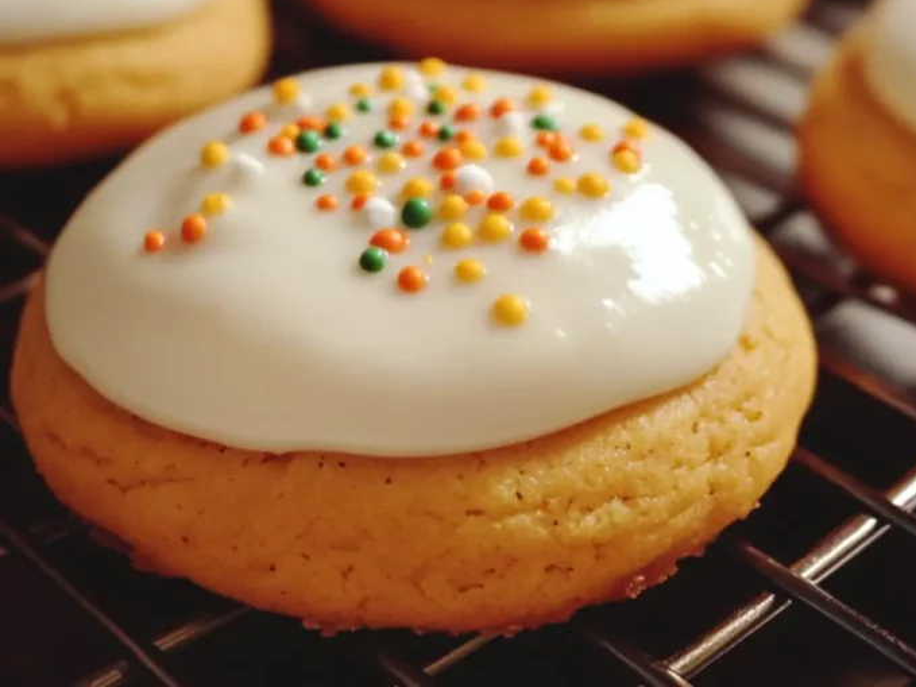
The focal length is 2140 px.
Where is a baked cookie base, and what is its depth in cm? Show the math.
Pixel: (433, 508)
Opposite edges: (72, 508), (779, 470)
Size in the image = sqrt((779 - 72)^2 + (508 - 470)^2) = 708 px
Physical size: about 5.6 cm
Depth = focal length * physical size / size in the image = 2140 * 5.6 / 708 = 16.9 cm
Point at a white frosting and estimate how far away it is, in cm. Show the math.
Pixel: (381, 342)
Opposite edges: (46, 298), (753, 277)
Size in the image = sqrt((753 - 46)^2 + (298 - 277)^2) = 707 px
Physical size: about 5.7 cm
Depth = focal length * physical size / size in the image = 2140 * 5.7 / 707 = 17.3 cm
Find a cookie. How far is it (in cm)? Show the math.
Pixel: (413, 352)
Opposite edges: (19, 347), (812, 352)
Size in the image = sqrt((812 - 19)^2 + (352 - 347)^2) = 793 px
Physical size: about 6.4 cm
Depth = focal length * physical size / size in the image = 2140 * 6.4 / 793 = 17.3 cm
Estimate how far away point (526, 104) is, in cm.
19.8
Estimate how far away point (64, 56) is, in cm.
22.1
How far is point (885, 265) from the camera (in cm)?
21.4
